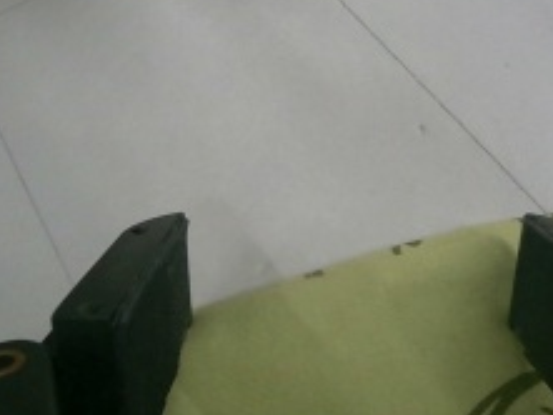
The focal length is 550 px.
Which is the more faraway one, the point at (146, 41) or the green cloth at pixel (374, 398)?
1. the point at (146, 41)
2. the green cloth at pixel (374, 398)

1. the point at (146, 41)

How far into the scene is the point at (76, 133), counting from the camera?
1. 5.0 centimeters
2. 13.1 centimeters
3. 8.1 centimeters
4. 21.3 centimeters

2. 13.1 centimeters

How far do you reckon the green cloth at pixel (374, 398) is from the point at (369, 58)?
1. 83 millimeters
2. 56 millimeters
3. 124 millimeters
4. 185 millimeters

1. 83 millimeters

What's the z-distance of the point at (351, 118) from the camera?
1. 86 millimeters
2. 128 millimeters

2. 128 millimeters

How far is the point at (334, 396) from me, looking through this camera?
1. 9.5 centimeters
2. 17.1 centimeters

1. 9.5 centimeters

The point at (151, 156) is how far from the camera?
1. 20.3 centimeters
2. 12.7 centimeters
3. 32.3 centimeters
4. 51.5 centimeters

2. 12.7 centimeters

